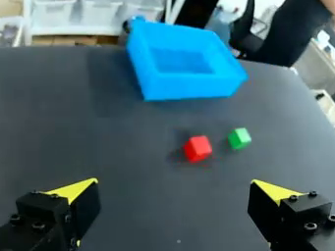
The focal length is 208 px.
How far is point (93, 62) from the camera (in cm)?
38.8
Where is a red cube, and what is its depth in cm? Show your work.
Location: (196, 148)
Opposite edges: (184, 153), (210, 143)
Size in the image = √((210 - 184)² + (153 - 143)²) = 28 px
Actual size ≈ 4.7 cm
Distance = focal length × actual size / size in the image = 208 × 4.7 / 28 = 34.9 cm
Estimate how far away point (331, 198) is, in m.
0.40
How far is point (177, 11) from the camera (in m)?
1.52
